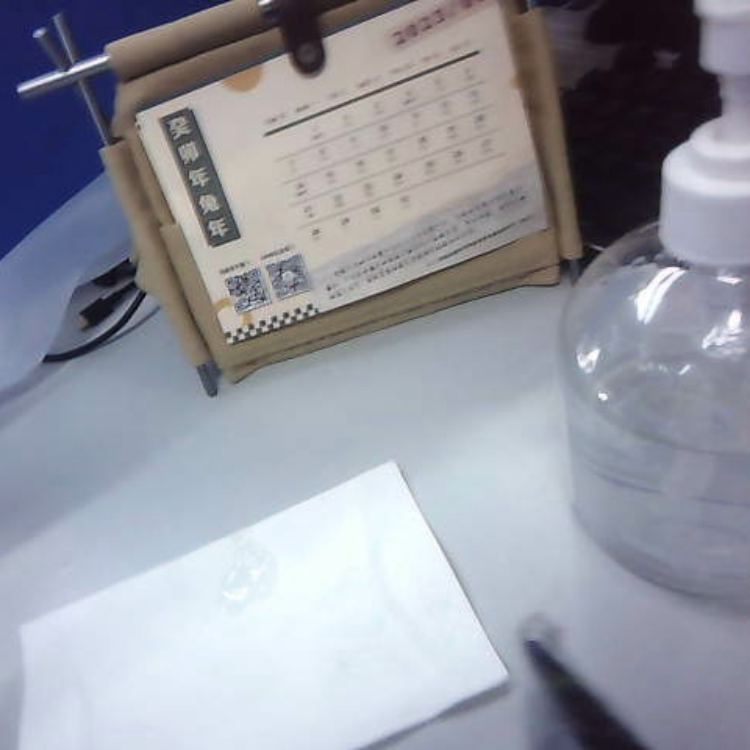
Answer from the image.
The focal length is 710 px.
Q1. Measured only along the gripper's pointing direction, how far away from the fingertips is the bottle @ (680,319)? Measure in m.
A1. About 0.096 metres

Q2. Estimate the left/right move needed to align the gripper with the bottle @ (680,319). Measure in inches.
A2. Right 3.9 inches

